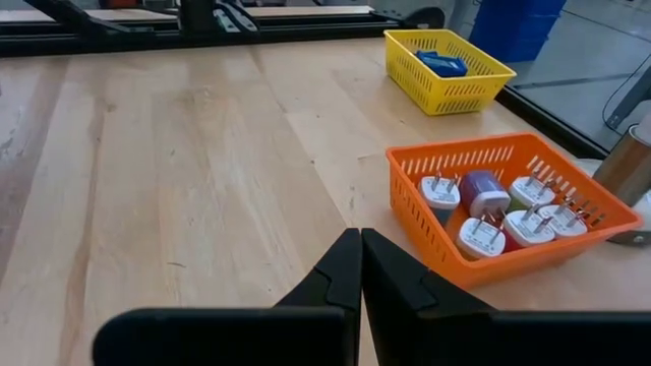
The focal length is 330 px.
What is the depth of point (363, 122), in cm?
39.1
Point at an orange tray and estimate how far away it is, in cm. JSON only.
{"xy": [510, 154], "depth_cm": 30.5}
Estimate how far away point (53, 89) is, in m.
0.37
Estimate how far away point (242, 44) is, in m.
0.52
